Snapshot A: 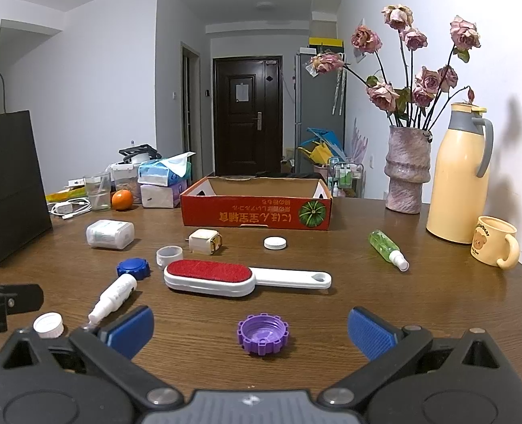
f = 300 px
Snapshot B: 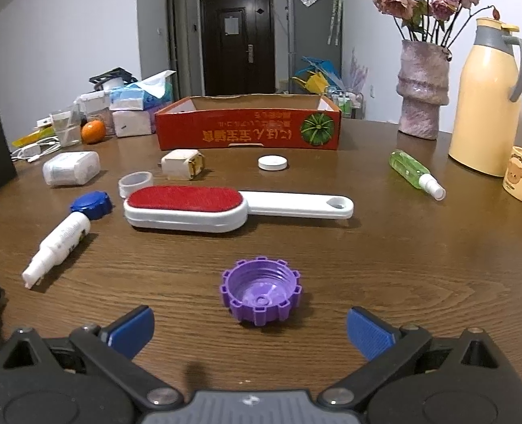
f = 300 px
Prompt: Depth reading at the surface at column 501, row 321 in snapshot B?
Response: The surface at column 501, row 321 in snapshot B sits about 0.17 m away.

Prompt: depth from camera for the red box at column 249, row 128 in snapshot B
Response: I'd say 0.50 m.

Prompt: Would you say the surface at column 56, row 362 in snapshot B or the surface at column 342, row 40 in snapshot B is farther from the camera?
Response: It would be the surface at column 342, row 40 in snapshot B.

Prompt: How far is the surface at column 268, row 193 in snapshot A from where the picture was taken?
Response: Looks like 0.84 m.

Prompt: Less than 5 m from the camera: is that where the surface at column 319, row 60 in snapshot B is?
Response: Yes.

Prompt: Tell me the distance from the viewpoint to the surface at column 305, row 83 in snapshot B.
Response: Looks like 2.72 m.

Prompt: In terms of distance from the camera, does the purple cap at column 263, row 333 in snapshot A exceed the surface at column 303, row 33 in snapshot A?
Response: No.

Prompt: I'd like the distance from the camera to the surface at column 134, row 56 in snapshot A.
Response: The camera is 2.66 m from the surface at column 134, row 56 in snapshot A.

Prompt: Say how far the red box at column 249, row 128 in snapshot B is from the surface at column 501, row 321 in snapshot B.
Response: Close to 0.45 m.

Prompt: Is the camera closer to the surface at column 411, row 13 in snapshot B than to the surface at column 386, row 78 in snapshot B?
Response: Yes.

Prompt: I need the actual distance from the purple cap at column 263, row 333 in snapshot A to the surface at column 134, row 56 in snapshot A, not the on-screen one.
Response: 3.25 m or so.

